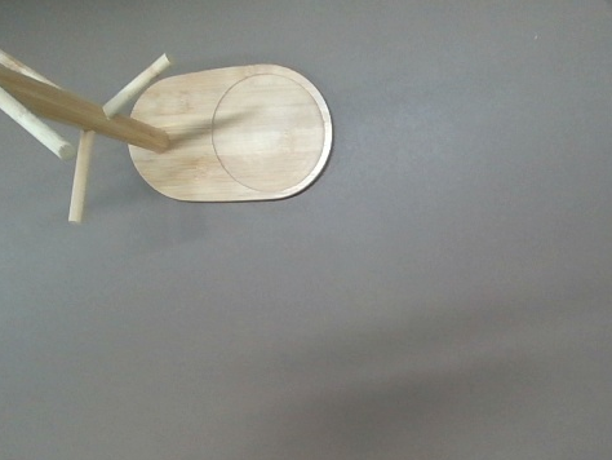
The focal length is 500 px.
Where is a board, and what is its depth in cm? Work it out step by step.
Position in the image: (247, 128)
Endpoints: (165, 133), (331, 133)
Size in pixels = 331 − 165 = 166 px
Real size ≈ 17.6 cm
Depth = focal length × real size / size in pixels = 500 × 17.6 / 166 = 53.0 cm
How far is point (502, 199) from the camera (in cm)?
53.1
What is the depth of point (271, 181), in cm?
53.1
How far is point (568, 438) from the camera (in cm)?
57.1
